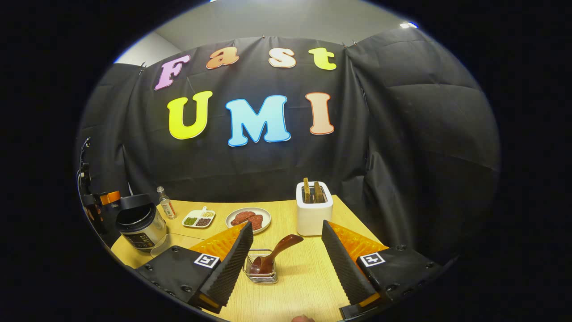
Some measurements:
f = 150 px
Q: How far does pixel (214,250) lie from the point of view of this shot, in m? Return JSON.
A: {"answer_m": 0.076}
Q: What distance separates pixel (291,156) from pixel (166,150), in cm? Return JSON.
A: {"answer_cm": 82.6}
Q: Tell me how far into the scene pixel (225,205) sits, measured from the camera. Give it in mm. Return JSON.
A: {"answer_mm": 734}
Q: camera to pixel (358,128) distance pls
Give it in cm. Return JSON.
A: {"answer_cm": 83.8}
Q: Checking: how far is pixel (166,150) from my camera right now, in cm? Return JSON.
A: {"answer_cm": 68.6}
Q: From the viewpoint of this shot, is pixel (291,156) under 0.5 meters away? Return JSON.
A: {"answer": false}
